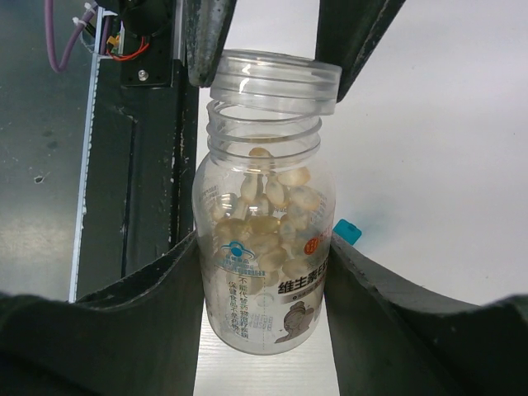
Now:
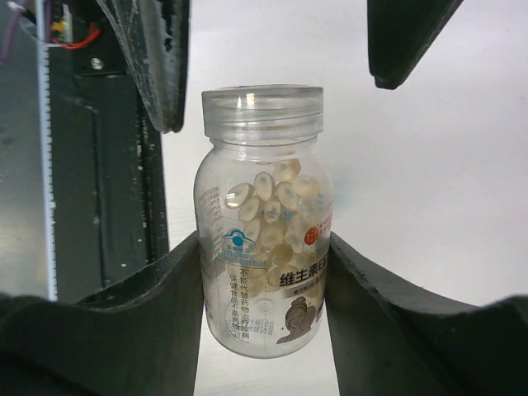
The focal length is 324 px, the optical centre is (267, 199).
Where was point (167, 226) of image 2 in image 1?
hidden
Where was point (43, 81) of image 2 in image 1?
[92, 90]
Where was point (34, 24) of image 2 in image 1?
[93, 38]
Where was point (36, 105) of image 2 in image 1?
[84, 113]
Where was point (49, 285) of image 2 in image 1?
[70, 289]
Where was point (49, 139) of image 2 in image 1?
[90, 145]
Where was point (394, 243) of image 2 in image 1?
[440, 287]
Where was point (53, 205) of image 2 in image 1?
[84, 210]
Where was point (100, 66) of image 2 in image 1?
[145, 77]
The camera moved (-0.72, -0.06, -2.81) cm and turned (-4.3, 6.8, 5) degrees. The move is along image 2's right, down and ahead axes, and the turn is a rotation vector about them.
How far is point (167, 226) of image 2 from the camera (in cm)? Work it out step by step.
In image 1: hidden, so can't triangulate
Estimated depth ≈ 43.2 cm
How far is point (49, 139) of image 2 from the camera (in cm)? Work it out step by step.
In image 1: (90, 145)
Lens distortion: small
With the camera's turn undone = (90, 145) rotated by (4.3, -6.8, -5) degrees = (28, 133)
Shift in x = 28 − 49 = -21 px
Pixels from centre = 28 − 267 = -239 px
Depth = (focal length × move right − pixels from centre × move ahead) / shift = (324 × (-0.72) − (-239) × (-2.81)) / (-21) = (-233.28 − 671.59) / (-21) = -904.87 / (-21) = 43.1 cm
